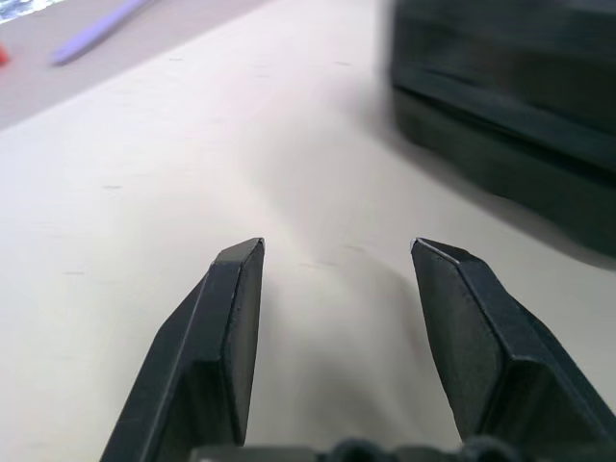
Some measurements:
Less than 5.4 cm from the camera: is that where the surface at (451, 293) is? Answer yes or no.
No.
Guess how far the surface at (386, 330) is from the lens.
Roughly 9.8 cm.
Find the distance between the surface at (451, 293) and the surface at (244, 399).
Close to 4.6 cm.
